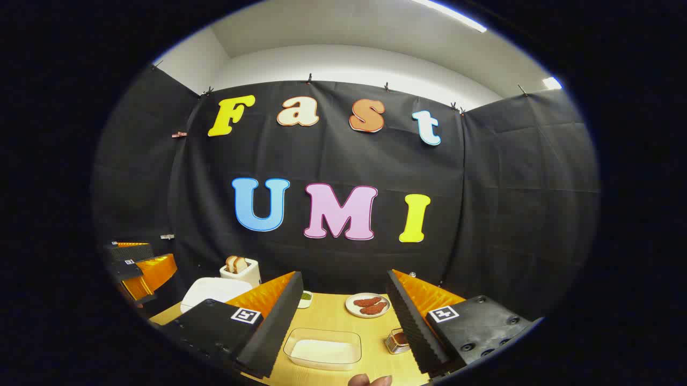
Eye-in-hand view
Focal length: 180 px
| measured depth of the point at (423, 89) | 98.4 centimeters |
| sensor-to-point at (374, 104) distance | 88.6 centimeters |
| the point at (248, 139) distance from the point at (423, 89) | 131.4 centimeters |
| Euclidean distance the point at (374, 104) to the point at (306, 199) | 74.6 centimeters |
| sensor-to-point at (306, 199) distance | 84.0 centimeters |
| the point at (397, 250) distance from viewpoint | 87.1 centimeters |
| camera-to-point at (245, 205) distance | 79.8 centimeters |
